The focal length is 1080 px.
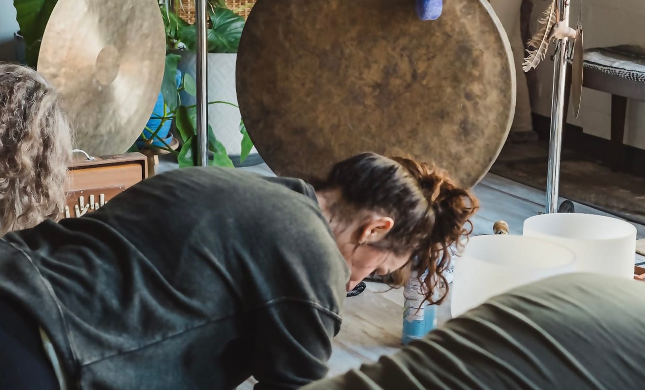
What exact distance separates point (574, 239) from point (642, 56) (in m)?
1.99

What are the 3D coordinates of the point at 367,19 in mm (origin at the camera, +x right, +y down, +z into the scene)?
(114, -444, 2730)

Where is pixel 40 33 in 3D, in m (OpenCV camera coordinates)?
(-0.92, -0.53, 3.57)

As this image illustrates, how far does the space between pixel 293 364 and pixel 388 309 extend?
145cm

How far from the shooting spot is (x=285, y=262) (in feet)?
4.30

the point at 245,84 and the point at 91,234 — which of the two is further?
the point at 245,84

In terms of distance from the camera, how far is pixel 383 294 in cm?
287

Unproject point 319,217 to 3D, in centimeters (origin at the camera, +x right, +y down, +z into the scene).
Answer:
(0, 3, 137)

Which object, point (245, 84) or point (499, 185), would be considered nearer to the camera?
point (245, 84)

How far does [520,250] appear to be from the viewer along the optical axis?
7.19 feet

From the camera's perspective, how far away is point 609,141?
441 cm

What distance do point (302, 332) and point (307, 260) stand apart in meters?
0.09

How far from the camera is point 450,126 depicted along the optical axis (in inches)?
106

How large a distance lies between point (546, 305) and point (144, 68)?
94.4 inches

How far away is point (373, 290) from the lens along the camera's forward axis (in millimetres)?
2910

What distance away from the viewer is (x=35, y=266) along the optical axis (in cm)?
130

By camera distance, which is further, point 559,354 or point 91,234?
point 91,234

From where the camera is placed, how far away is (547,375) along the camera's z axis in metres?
0.98

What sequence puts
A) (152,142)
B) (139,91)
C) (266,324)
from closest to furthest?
(266,324) → (139,91) → (152,142)

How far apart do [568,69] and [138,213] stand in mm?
3390

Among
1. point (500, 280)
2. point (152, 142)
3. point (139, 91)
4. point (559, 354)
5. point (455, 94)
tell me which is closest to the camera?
point (559, 354)

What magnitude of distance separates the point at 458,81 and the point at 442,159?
7.9 inches

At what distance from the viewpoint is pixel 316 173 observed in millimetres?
2831
